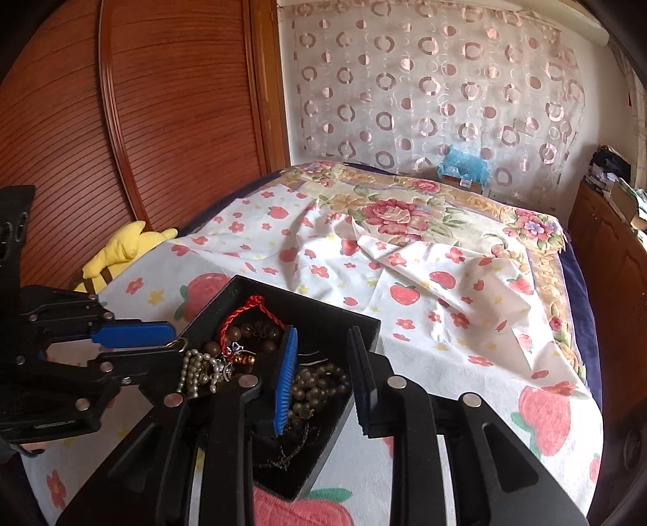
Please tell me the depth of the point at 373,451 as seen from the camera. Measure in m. 0.140m.
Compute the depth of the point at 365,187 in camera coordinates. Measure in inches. 43.6in.
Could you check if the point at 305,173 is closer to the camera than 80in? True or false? True.
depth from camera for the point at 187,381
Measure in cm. 15.7cm.
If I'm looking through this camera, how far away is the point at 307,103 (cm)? 172.5cm.
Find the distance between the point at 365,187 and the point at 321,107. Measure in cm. 113.2cm.
